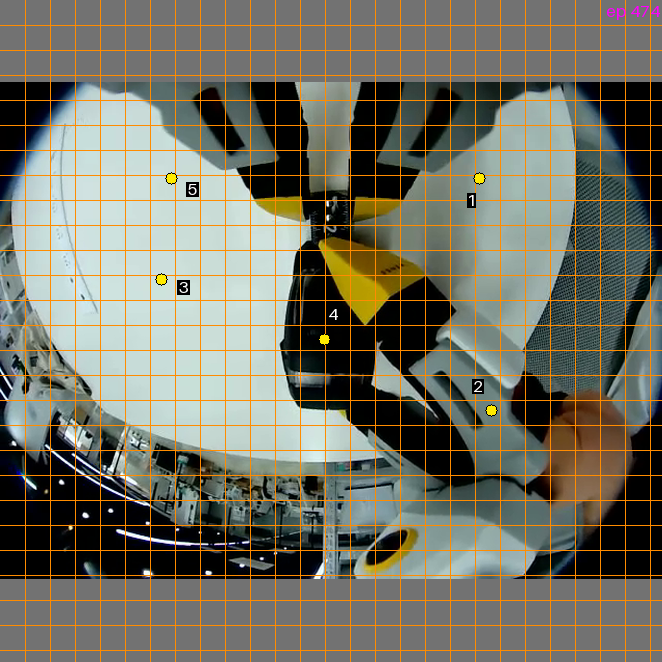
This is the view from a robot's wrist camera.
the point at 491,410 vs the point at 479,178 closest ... the point at 491,410
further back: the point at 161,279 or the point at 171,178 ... the point at 161,279
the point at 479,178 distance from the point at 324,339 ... 15.5 cm
